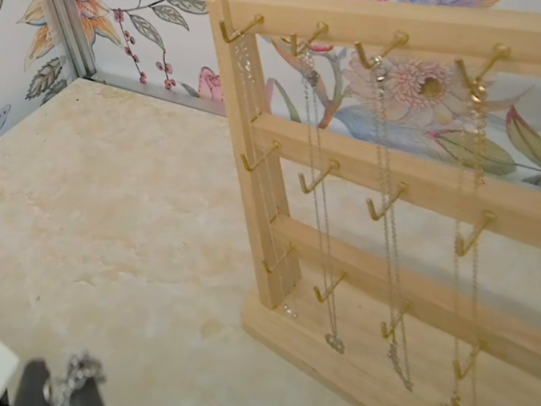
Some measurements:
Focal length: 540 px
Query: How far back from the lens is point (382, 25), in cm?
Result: 29.9 centimeters.
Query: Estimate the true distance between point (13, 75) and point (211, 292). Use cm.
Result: 52.5 centimeters.
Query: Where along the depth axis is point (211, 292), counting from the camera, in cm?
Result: 54.2 centimeters.
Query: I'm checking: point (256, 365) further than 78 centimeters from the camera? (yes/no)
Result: No.
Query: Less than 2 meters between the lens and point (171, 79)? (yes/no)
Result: Yes.
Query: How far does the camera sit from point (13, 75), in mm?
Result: 818 millimeters.
